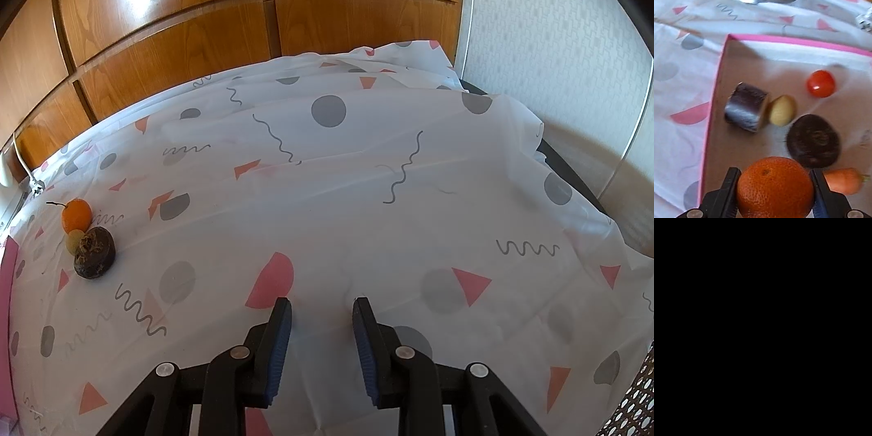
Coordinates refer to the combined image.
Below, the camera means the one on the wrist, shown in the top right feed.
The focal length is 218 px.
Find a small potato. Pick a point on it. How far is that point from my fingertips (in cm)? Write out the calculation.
Where the fingertips would meet: pixel (773, 173), depth ≈ 13.1 cm
Small potato: pixel (782, 110), depth ≈ 17.2 cm
Forward = object depth - fingertip depth = 17.2 - 13.1 = 4.1 cm
Right of the fingertips ≈ 0.7 cm
Down from the fingertips ≈ -4.0 cm
Distance = √(forward² + right² + down²) = √(4.1² + 0.7² + (-4.0)²) = 5.8 cm
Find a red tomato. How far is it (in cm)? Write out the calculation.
Position in the image: (820, 83)
Opposite edges: (821, 69), (821, 98)
Size in the image = 98 - 69 = 29 px
Physical size ≈ 2.8 cm
Depth = focal length × physical size / size in the image = 218 × 2.8 / 29 = 21.0 cm
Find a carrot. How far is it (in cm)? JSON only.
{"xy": [843, 179], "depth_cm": 14.6}
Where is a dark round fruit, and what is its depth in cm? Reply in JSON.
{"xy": [813, 140], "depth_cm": 15.9}
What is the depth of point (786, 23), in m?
0.302
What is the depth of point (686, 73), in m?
0.216
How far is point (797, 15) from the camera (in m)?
0.316
